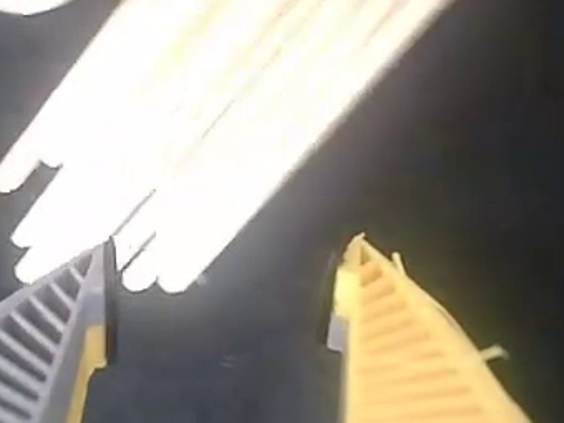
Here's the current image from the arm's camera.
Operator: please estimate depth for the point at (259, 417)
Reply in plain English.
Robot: The range from the camera to the point at (259, 417) is 164 millimeters.
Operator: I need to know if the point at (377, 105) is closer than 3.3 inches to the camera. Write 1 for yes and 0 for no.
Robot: 0
